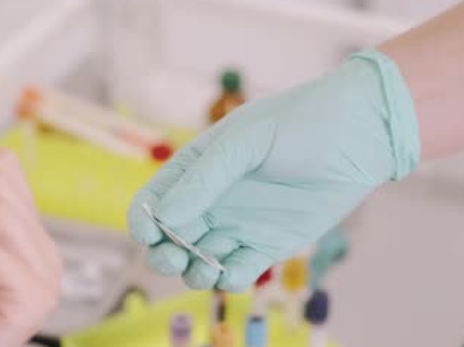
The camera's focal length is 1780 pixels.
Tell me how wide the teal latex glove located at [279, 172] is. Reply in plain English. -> About 0.094 m across.
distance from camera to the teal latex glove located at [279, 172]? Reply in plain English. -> 1.111 m, roughly.
